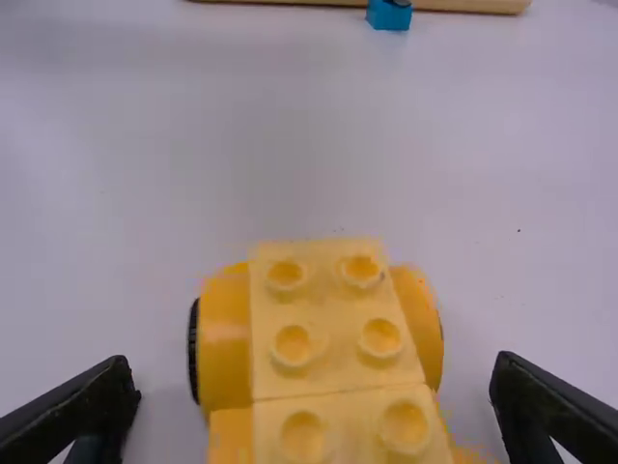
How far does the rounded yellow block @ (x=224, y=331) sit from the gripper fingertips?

28 mm

